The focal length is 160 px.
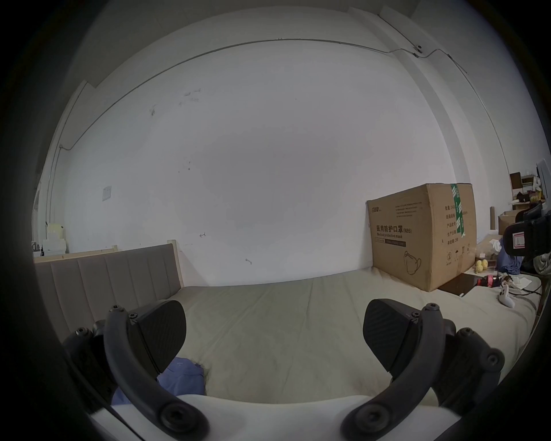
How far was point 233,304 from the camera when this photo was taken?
0.79 meters

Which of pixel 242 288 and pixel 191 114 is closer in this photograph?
pixel 242 288

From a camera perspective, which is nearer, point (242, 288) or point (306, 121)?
point (242, 288)

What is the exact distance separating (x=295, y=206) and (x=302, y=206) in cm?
5.1

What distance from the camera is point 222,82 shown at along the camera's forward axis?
1.19m

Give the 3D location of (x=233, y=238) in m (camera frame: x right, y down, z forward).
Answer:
(-0.308, 0.124, 1.150)

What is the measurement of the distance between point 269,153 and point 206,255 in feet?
2.98

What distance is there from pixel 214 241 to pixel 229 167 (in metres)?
0.57

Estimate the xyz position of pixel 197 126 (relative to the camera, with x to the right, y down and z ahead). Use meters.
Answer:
(-0.696, -0.845, 1.186)

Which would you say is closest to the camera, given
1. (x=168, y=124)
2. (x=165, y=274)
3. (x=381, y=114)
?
(x=165, y=274)

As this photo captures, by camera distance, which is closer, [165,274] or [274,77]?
[165,274]

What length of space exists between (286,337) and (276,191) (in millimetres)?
913

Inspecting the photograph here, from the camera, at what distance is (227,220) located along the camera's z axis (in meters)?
1.16

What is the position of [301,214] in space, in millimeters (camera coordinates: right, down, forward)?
(182, -46, 1135)

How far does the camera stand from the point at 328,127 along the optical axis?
1134 millimetres

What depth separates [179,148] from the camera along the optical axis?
1188mm

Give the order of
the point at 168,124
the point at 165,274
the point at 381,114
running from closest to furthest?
the point at 165,274, the point at 381,114, the point at 168,124

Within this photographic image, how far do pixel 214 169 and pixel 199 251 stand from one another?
2.109 ft

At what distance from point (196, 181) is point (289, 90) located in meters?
1.16

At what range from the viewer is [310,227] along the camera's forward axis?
3.708 feet

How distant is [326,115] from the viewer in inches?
44.72

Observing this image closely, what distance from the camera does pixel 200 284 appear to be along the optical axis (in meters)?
1.15

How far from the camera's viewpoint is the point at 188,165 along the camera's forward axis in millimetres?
1179
